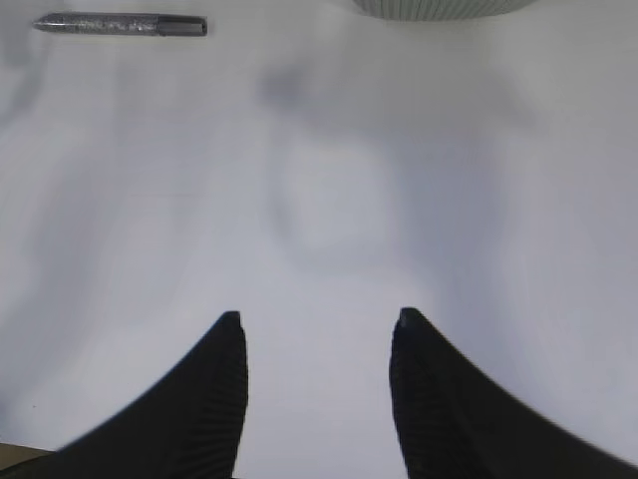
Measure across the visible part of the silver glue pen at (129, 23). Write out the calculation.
True span: about 13.3 cm
Endpoints: (33, 22), (206, 25)
Span in the image = sqrt((206 - 33)^2 + (25 - 22)^2) = 173 px
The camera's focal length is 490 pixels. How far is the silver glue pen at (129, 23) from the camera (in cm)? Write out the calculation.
Distance from the camera = focal length * true span / span in the image = 490 * 13.3 / 173 = 37.7 cm
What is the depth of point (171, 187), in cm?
36.6
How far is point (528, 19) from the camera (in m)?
0.34
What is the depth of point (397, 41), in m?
0.34
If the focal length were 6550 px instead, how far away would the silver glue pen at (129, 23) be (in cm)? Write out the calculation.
Distance from the camera = focal length * true span / span in the image = 6550 * 13.3 / 173 = 503.6 cm
